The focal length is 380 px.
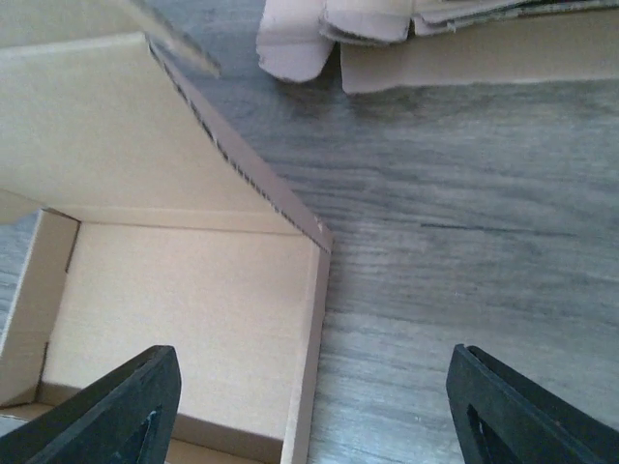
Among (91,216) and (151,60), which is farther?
(91,216)

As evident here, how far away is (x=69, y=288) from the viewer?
0.899 feet

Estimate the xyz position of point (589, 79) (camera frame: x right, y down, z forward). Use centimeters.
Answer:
(14.2, -7.7, 18.9)

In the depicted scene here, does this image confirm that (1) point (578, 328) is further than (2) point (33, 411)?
No

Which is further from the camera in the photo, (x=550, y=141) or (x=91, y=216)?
(x=91, y=216)

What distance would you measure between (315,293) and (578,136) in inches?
6.43

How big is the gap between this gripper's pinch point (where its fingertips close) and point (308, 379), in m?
0.105

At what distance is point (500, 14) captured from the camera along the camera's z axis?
0.184m

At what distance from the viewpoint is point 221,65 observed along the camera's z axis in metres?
0.286

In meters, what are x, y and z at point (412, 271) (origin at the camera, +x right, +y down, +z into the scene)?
(0.058, 0.022, 0.207)

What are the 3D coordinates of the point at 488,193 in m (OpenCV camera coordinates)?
(0.099, -0.021, 0.206)

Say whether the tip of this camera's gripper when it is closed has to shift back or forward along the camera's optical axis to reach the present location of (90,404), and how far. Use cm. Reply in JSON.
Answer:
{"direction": "back", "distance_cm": 3.2}

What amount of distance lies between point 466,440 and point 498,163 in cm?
16.5

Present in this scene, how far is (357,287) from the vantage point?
0.214m

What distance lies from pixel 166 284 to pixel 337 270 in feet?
0.379

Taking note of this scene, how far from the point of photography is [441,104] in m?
0.227

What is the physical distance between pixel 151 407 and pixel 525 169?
20.8cm

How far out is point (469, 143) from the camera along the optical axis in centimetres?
21.6

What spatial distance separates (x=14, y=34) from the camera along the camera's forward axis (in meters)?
0.085

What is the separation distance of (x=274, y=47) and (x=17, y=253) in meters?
0.257

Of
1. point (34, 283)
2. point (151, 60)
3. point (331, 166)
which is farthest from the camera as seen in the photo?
point (34, 283)

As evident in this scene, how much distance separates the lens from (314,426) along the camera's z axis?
201 mm

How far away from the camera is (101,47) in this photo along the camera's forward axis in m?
0.083

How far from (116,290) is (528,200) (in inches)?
10.41

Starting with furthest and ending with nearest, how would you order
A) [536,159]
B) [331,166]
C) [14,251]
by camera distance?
[14,251], [331,166], [536,159]

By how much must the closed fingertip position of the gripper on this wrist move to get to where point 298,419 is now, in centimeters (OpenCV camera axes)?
(-0.6, 5.5, 8.5)

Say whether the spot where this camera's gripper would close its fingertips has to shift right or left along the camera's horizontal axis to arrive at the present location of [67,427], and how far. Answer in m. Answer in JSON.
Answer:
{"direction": "left", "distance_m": 0.038}
